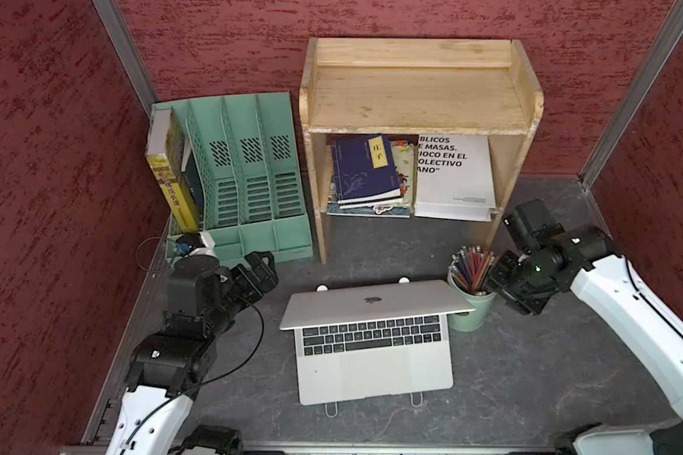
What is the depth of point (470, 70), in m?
0.82
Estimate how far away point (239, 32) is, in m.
0.93
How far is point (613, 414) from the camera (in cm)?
82.7
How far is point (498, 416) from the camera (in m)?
0.82
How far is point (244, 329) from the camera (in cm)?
93.1
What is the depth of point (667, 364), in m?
0.45
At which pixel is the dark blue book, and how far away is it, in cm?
(364, 169), 90.5 cm
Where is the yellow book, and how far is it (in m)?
(164, 150), 0.909 m
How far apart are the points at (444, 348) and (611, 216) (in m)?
0.66
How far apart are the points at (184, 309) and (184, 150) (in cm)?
60.3
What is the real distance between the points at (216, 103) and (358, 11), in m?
0.41
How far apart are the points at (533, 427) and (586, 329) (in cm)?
26.2
